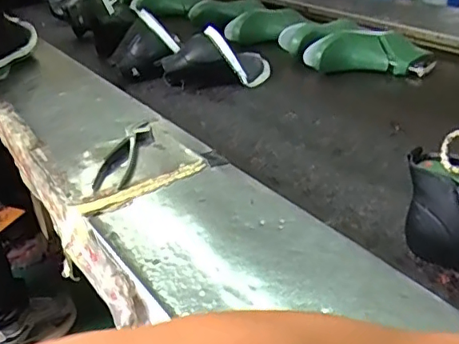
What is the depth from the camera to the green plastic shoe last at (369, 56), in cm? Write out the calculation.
Edges: (302, 54), (436, 60)
Actual span parallel to the image plane ≈ 27.6 cm
Span in pixels = √((436 - 302)² + (60 - 54)²) = 134 px
Focal length ≈ 560 px
Depth = focal length × actual span / span in pixels = 560 × 27.6 / 134 = 115.3 cm
